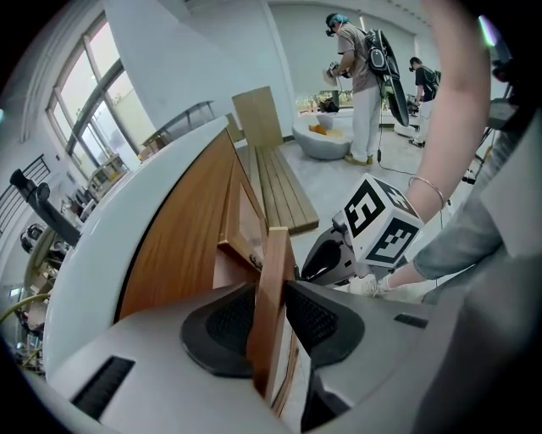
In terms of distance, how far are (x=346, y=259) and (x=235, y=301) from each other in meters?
0.156

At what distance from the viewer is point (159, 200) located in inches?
2.60

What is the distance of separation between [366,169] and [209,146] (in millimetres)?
1560

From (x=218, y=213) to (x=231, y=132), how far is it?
7.576ft

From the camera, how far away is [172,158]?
0.272ft

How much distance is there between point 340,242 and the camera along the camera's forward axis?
0.179 metres

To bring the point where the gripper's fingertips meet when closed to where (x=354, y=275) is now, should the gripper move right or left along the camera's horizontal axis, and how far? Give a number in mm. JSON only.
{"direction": "right", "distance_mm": 102}

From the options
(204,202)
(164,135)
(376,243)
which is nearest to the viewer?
(376,243)

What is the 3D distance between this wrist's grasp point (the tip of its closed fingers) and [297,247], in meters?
0.748

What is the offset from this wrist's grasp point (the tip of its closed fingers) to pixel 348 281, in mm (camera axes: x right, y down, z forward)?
(107, 38, 48)

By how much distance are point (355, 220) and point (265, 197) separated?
3.215 ft

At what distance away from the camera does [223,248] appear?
6.11 inches

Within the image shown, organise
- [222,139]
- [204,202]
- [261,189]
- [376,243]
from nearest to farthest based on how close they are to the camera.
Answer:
[376,243], [204,202], [222,139], [261,189]

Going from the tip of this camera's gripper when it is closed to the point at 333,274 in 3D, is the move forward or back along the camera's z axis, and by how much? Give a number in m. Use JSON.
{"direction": "forward", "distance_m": 0.058}

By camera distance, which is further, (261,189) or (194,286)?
(261,189)

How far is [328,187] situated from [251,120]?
168.1 cm

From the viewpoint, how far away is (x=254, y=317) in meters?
0.087

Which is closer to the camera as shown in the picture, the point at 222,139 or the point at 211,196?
the point at 211,196

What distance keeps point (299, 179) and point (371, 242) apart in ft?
4.197

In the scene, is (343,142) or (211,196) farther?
(343,142)

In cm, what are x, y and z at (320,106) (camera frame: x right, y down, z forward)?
(90.7, -199.3, 174.5)

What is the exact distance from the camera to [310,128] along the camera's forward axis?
1411mm

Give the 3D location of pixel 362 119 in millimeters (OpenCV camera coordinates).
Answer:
(889, -949, 884)

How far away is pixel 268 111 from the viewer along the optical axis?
67.00 inches

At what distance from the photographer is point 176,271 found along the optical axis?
0.226ft

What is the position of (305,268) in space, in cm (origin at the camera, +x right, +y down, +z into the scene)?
(6.6, 9.1, 22.1)

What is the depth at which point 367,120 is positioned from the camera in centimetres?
86.3
